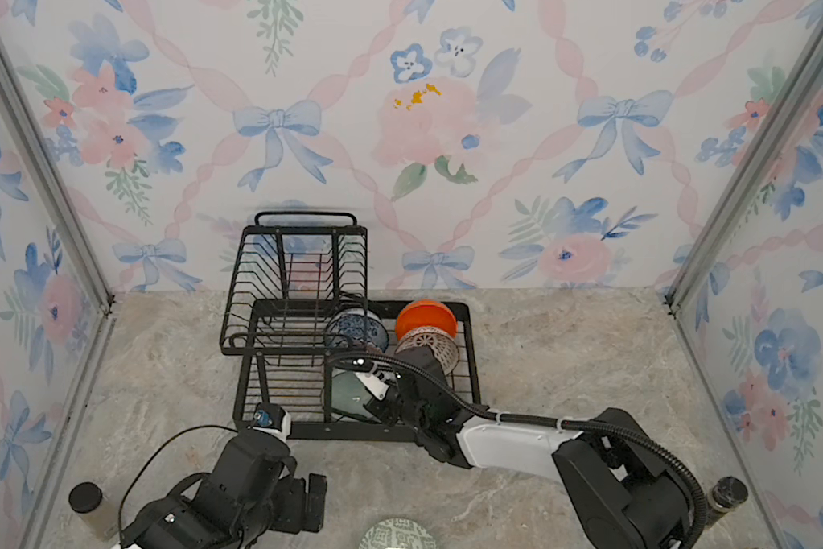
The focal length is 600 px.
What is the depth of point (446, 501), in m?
0.95
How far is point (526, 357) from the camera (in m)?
1.15
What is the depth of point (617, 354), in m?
1.14
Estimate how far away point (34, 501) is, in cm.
99.6
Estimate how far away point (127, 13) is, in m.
0.85
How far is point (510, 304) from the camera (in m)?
1.23
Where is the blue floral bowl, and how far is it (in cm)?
(350, 324), 110.5 cm
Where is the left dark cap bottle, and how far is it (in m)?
(84, 497), 0.843 m
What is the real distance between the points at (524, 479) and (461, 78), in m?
0.64
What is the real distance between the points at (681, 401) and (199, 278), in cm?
95.4
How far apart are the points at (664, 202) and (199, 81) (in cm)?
83.8
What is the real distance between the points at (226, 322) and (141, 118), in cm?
38.3
